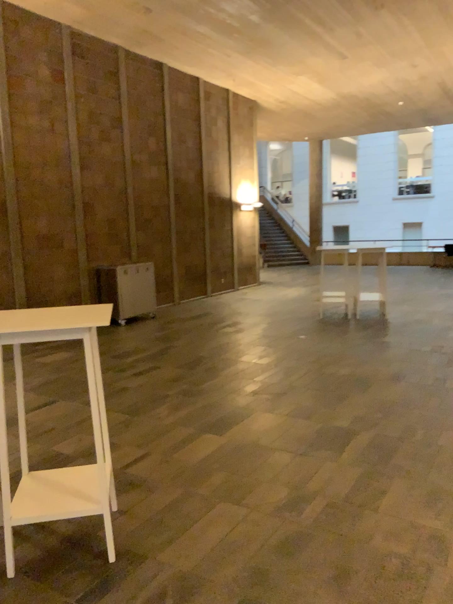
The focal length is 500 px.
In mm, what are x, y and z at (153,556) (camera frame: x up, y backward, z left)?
(-1240, -2441, 358)

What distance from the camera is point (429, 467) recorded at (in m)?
3.22

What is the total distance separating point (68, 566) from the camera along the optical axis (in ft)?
7.86

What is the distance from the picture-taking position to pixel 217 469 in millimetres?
3283

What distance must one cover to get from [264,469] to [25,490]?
1.46 metres

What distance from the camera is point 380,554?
240cm

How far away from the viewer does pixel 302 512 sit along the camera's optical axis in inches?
109

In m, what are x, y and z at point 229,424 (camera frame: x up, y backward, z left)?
(-0.99, -4.01, -0.01)

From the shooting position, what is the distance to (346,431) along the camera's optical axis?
150 inches

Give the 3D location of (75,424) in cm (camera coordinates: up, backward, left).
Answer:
(-101, -408, 123)

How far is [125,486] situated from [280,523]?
1015mm

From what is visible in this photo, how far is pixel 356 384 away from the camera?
4.86 m

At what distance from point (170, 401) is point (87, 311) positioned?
234cm

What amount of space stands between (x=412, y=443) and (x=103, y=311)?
7.94 ft

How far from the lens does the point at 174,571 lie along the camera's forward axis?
234 centimetres

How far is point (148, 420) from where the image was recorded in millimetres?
4148
